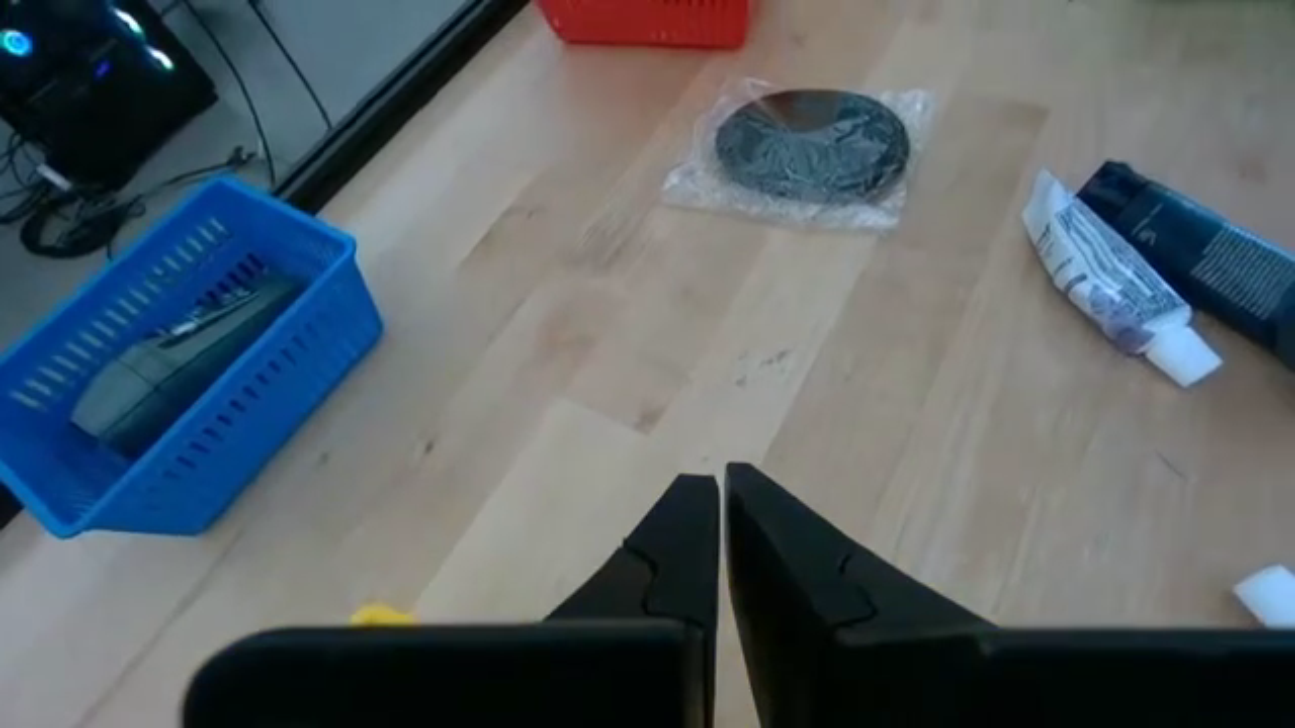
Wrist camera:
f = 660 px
If the disc were shoved sideways into the white tube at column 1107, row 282, which side of the disc would take the hit, right or left, as the camera sees it?
right
Suppose a calibration error shifted a marker from the white tube to the disc. In which direction is the shift, left or right?
left
Would a line sliding down from the top of the photo reach the white tube before the disc?
no
If the photo were read like a map with north at the top, which of the white tube or the disc would be further south?
the white tube
